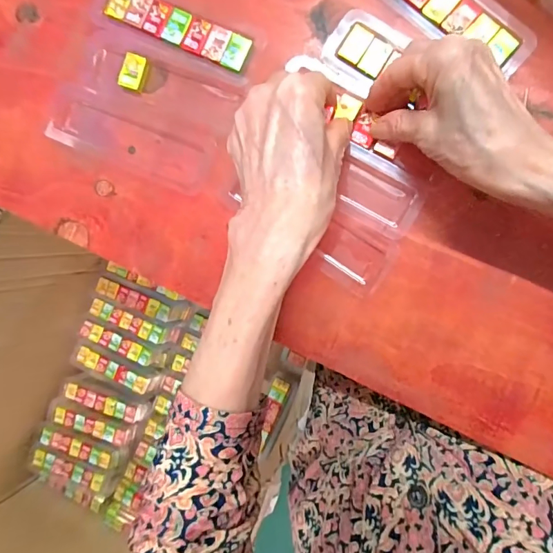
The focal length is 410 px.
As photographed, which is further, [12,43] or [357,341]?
[12,43]

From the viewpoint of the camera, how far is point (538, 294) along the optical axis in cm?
26.7

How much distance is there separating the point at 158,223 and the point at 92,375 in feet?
1.49

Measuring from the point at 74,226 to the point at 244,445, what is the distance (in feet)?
0.72

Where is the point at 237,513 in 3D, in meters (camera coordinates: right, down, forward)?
(-0.023, 0.152, 0.279)

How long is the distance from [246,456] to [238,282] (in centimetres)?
11.6

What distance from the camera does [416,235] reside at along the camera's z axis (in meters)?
0.28

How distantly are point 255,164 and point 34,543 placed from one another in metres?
0.69

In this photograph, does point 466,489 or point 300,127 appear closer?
point 300,127

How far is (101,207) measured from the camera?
33.9cm

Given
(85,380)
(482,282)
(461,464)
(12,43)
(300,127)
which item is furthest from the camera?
(85,380)

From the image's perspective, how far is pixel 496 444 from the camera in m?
0.28

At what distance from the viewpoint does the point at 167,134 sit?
0.32 meters

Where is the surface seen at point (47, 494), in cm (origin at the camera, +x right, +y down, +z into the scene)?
(-36.2, 34.8, 73.3)

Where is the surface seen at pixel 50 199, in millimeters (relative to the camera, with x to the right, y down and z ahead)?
(-181, -64, 350)

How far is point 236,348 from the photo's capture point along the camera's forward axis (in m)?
0.23

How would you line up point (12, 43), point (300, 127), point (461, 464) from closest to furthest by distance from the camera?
1. point (300, 127)
2. point (461, 464)
3. point (12, 43)

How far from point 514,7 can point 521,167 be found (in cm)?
15.5

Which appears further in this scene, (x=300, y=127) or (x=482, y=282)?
(x=482, y=282)

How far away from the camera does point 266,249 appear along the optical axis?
21.7 centimetres

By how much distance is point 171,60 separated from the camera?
313 mm

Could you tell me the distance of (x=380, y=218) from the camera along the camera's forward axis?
0.943 ft

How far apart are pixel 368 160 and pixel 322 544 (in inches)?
12.32
